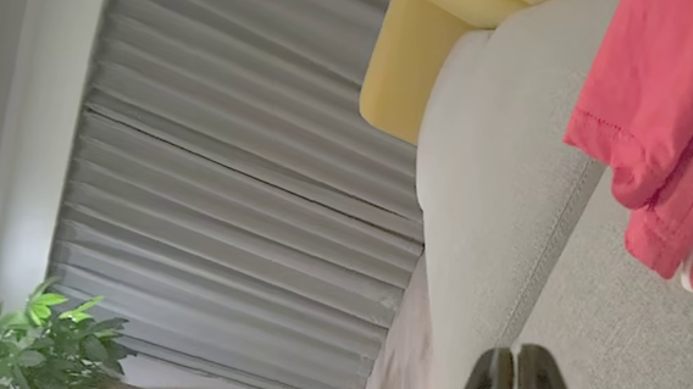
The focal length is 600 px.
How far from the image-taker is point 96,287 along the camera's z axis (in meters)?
4.120

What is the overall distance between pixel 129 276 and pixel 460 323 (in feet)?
12.173

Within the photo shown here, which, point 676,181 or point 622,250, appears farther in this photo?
point 622,250

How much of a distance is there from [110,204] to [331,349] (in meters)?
1.520

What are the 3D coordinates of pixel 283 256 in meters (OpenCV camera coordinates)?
(-0.375, 0.391, 3.950)

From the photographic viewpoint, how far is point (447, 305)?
0.748 metres

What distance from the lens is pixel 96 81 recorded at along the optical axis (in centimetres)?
387.2

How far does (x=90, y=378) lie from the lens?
3431 mm

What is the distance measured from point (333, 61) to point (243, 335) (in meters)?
1.787

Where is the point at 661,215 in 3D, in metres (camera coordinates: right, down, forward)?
(0.102, 0.004, 0.185)

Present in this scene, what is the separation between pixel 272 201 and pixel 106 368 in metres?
1.274

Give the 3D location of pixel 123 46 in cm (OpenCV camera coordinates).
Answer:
(-113.2, -74.7, 381.9)

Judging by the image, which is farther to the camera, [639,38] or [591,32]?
[591,32]

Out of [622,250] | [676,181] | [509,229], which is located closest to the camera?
[676,181]

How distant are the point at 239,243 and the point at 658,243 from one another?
3862 millimetres

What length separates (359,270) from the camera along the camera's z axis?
3911mm

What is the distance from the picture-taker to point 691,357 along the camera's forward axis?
0.188 m

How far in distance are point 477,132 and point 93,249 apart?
3523 mm

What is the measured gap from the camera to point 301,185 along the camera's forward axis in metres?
3.847

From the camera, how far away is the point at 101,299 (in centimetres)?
413.2

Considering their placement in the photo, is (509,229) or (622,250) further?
(509,229)

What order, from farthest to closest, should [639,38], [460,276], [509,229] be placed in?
[460,276]
[509,229]
[639,38]

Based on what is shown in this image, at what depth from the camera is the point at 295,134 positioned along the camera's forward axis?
12.453 ft
